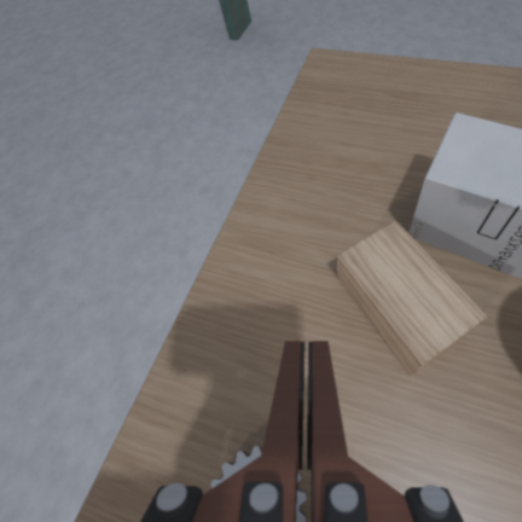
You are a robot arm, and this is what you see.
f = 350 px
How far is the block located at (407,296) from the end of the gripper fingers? 11.6 centimetres
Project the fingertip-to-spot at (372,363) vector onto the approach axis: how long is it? 9.9 centimetres
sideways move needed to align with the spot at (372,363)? 4.1 centimetres right
